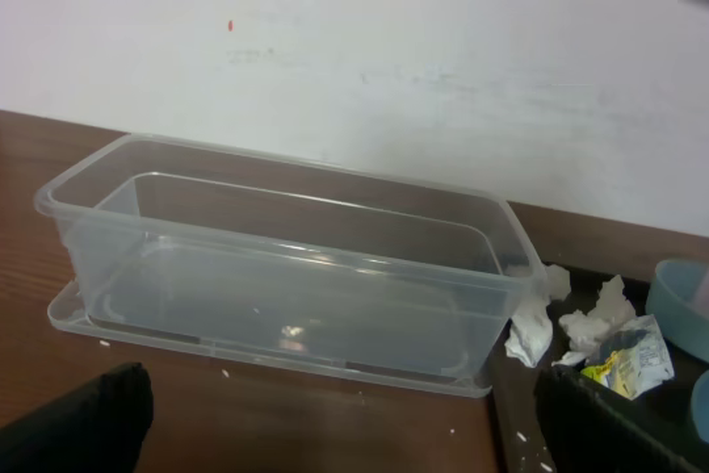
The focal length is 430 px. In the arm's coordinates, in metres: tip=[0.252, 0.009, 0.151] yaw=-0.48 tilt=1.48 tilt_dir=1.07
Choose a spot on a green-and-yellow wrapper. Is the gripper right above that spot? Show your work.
Green-and-yellow wrapper: pixel (624, 361)
Spot straight below the gripper: below the image
Error right in the image ≈ 0.224 m
Error up in the image ≈ 0.148 m
Image right, in the arm's axes = (cos(yaw), sin(yaw)) = (cos(-0.48), sin(-0.48)) = (0.887, -0.462)
Image up, in the arm's axes = (-sin(yaw), cos(yaw)) = (0.462, 0.887)
Move = error right × image right + error up × image up = 0.224 × (0.887, -0.462) + 0.148 × (0.462, 0.887) = (0.267, 0.028) m
Target = tip + move = (0.252, 0.009) + (0.267, 0.028) = (0.519, 0.037) m
Distance to move = √(0.267² + 0.028²) = 0.268 m
Lined up (within 0.02 m)? 0.268 ≥ 0.02, so no
